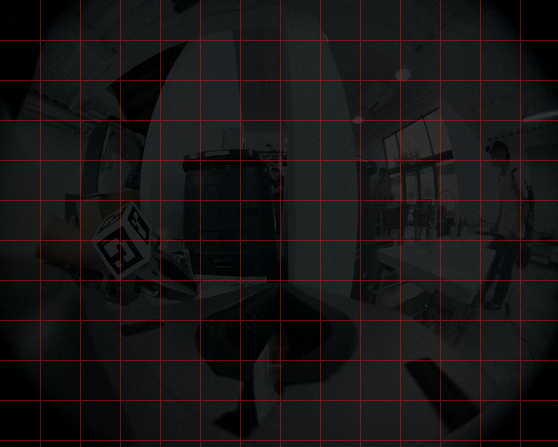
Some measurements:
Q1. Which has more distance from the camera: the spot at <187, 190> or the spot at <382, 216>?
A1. the spot at <382, 216>

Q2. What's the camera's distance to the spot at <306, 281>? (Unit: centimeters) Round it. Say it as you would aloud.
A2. forty centimetres

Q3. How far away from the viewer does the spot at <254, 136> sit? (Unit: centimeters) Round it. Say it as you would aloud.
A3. four hundred fifty-nine centimetres

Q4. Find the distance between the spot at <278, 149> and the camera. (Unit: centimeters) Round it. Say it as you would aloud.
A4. four hundred seventy-three centimetres

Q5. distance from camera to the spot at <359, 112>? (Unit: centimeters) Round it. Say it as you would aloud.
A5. three hundred eighty-nine centimetres

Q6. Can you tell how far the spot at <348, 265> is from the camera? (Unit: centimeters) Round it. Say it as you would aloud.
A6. forty-one centimetres

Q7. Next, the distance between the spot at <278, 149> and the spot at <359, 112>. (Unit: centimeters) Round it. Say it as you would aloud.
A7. three hundred sixty-eight centimetres

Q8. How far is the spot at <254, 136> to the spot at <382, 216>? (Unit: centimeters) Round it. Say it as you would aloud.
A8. four hundred ninety-six centimetres

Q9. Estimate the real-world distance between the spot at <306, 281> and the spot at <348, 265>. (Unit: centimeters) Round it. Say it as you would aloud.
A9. fifteen centimetres

